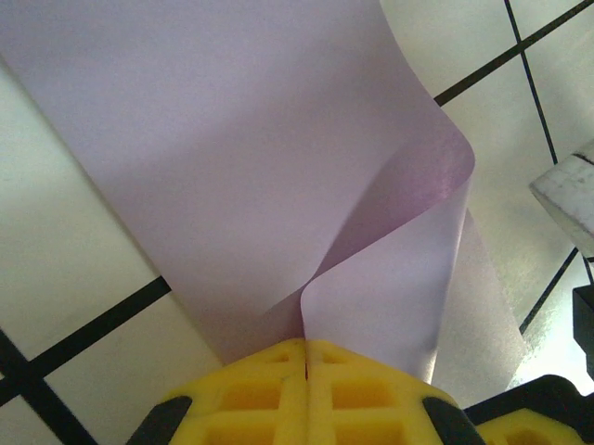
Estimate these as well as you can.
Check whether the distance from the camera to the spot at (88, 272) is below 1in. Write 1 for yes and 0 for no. 0
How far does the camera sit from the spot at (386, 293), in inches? 4.3in
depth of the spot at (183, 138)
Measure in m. 0.081m
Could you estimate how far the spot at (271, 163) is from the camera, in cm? 9.2cm
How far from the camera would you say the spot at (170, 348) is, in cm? 7.8cm
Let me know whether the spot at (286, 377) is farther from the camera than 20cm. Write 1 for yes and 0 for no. 0
